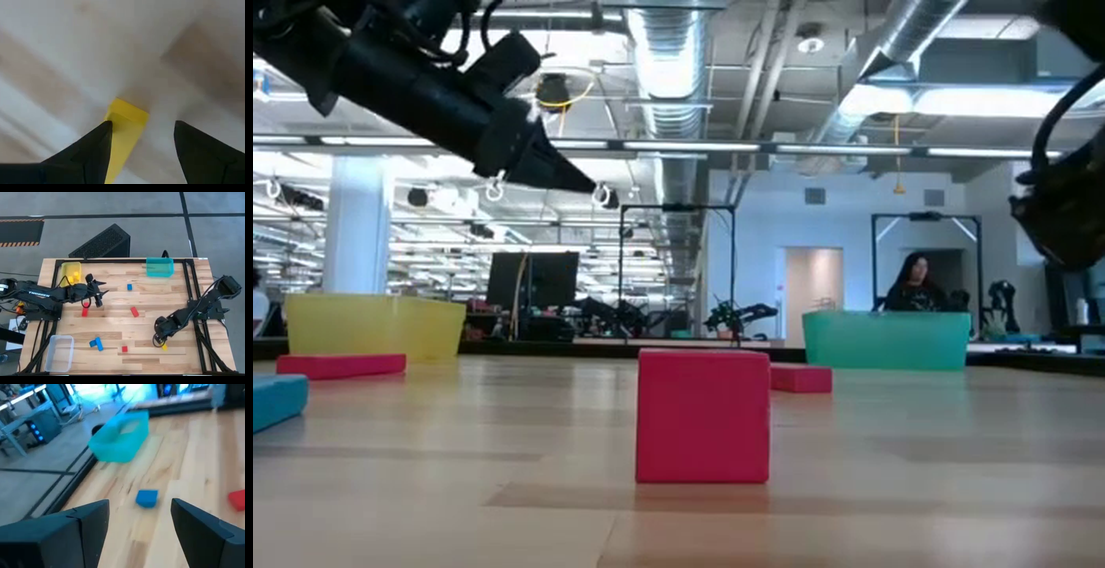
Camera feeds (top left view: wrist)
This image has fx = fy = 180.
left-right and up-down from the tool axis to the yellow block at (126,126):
1 cm left; 0 cm up.
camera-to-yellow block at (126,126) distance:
11 cm.
